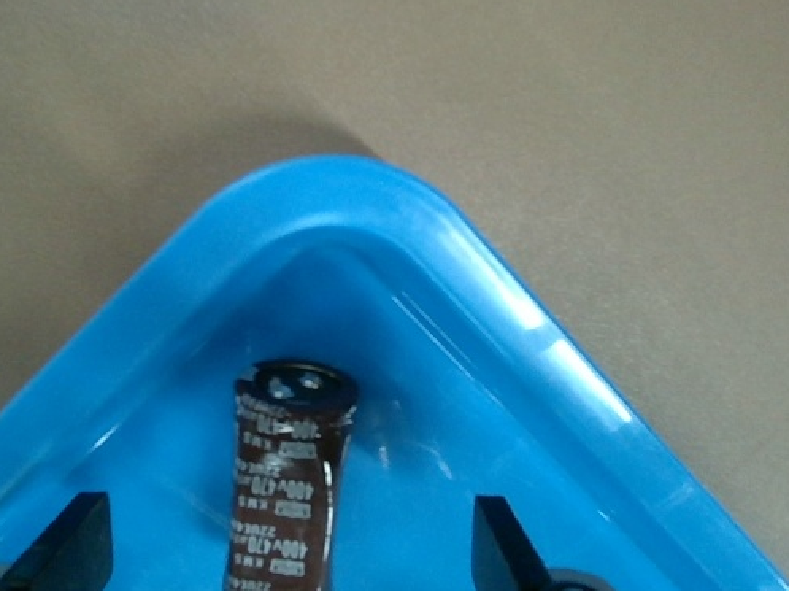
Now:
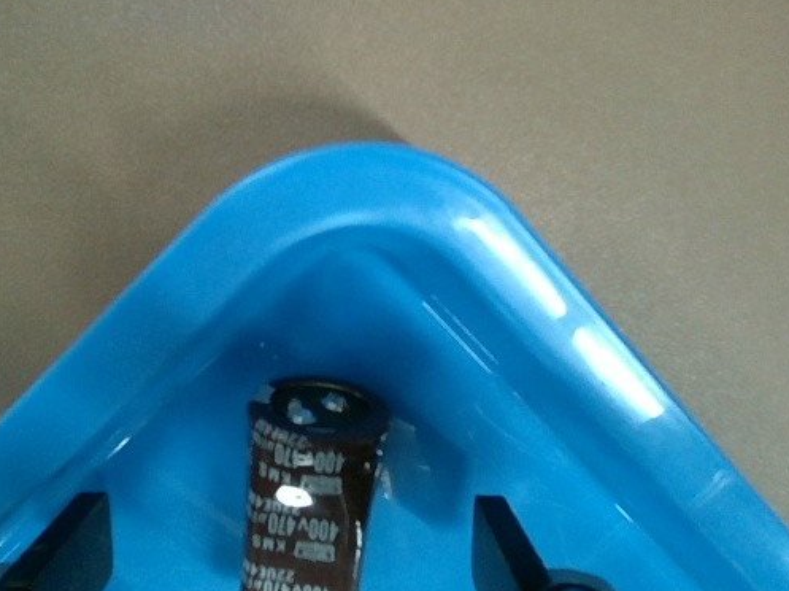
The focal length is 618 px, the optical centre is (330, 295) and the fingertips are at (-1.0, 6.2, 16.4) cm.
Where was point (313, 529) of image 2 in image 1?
[291, 490]
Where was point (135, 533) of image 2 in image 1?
[132, 500]
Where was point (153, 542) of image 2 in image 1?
[149, 509]
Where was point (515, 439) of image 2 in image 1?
[475, 418]
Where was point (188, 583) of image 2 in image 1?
[181, 548]
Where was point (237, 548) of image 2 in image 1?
[225, 514]
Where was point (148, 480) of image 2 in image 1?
[144, 453]
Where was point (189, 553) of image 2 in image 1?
[182, 520]
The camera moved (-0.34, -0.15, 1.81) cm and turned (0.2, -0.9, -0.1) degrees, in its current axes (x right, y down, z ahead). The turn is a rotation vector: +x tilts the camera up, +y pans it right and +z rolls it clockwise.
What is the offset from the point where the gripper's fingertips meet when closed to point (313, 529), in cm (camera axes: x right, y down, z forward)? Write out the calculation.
Match in image 1: (291, 490)
Lens distortion: small
Corrected for the turn = (291, 490) rotated by (-0.2, 0.9, 0.1) degrees = (300, 492)
Parallax in y = 492 − 529 = -37 px
Pixels from centre = 492 − 295 = 197 px
Depth = (focal length × move down − pixels from centre × move ahead) / parallax = (618 × (-0.15) − 197 × 1.81) / (-37) = (-92.7 − 356.57) / (-37) = -449.27 / (-37) = 12.1 cm
Right of the camera = (x − centre x) × depth / focal length = (313 − 330) × 12.1 / 618 = -0.3 cm
Down from the camera = (y − centre y) × depth / focal length = (529 − 295) × 12.1 / 618 = 4.6 cm
From the fingertips = (right, down, depth) − fingertips = (-0.3, 4.6, 12.1) − (-1.0, 6.2, 16.4) = (0.7, -1.6, -4.3) cm
Is that point where the fingertips would close? no
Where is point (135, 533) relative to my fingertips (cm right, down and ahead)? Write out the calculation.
Match in image 1: (132, 500)
Lens distortion: small
Corrected for the turn = (132, 500) rotated by (-0.2, 0.9, 0.1) degrees = (142, 501)
Parallax in y = 501 − 533 = -32 px
Pixels from centre = 501 − 295 = 206 px
Depth = (focal length × move down − pixels from centre × move ahead) / parallax = (618 × (-0.15) − 206 × 1.81) / (-32) = (-92.7 − 372.86) / (-32) = -465.56 / (-32) = 14.5 cm
Right of the camera = (x − centre x) × depth / focal length = (135 − 330) × 14.5 / 618 = -4.6 cm
Down from the camera = (y − centre y) × depth / focal length = (533 − 295) × 14.5 / 618 = 5.6 cm
From the fingertips = (right, down, depth) − fingertips = (-4.6, 5.6, 14.5) − (-1.0, 6.2, 16.4) = (-3.6, -0.6, -1.9) cm
Is that point where the fingertips would close? maybe
